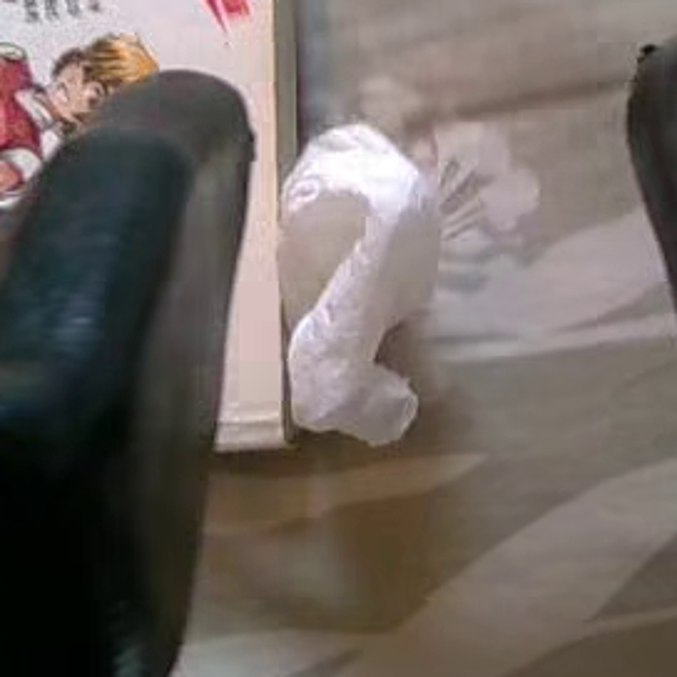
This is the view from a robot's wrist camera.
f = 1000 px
1. Is the crumpled white tissue seen at [359, 275]'s width under 1.5 centimeters? Write 1 for yes and 0 for no.
0
2. how far away is the crumpled white tissue seen at [359, 275] from the camera in this shot
Reply in plain English.
The distance from the camera to the crumpled white tissue seen at [359, 275] comes out to 15.0 centimeters.
3. How long does the crumpled white tissue seen at [359, 275] measure from end to end? Reply in plain English.
In the real world, the longest dimension of the crumpled white tissue seen at [359, 275] is about 5.0 centimeters.
